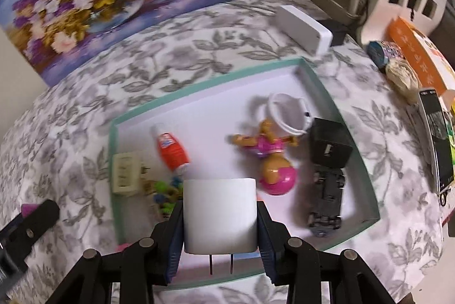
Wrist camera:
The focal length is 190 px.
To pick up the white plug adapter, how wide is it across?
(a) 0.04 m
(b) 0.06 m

a

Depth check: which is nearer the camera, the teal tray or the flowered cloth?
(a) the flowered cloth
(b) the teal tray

b

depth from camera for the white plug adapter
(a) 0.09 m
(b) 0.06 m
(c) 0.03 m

a

